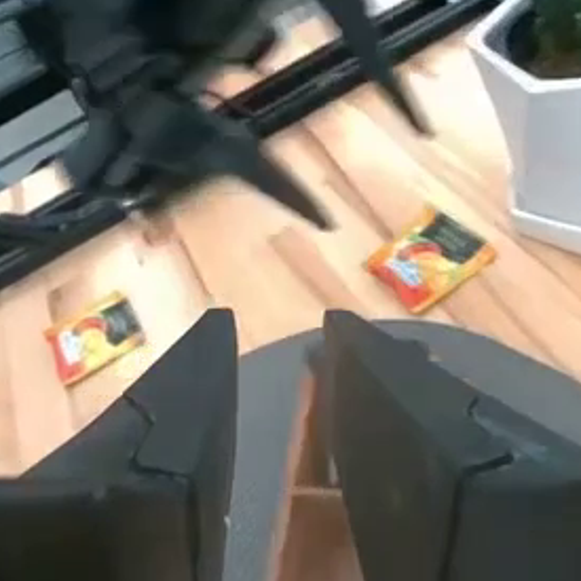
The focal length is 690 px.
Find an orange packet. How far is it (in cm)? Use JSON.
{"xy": [438, 252], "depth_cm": 49.4}
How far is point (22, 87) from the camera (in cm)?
90.1
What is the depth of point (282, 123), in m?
0.690
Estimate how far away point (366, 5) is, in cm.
25.8
